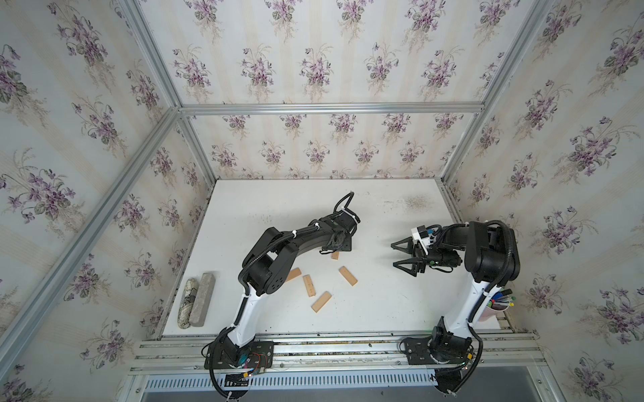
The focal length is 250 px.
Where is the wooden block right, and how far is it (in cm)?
(347, 274), 91.3 cm
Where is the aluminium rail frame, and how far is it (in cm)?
(500, 353), 75.4 cm
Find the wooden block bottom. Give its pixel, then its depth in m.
(317, 305), 0.837 m
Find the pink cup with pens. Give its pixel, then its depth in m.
(499, 301), 0.768 m
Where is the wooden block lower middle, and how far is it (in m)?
(310, 288), 0.873 m
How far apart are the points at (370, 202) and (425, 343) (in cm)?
59.8
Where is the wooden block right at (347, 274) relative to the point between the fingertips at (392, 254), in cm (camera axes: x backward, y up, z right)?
-6.8, -8.8, -14.8
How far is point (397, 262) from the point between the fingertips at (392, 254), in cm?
5.4
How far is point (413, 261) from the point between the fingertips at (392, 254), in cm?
8.8
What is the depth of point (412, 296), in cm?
87.6
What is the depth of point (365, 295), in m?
0.863
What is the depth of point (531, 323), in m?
0.795
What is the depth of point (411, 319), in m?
0.822
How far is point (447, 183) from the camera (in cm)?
127.7
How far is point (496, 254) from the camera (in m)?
0.548
